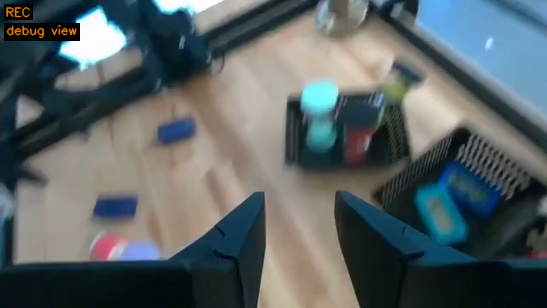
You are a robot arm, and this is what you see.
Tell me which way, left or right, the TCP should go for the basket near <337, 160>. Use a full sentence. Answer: With the gripper as reference, the basket near <337, 160> sits to the right.
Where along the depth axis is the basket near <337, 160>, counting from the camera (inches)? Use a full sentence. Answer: Looking through the camera, the basket near <337, 160> is about 15.0 inches away.
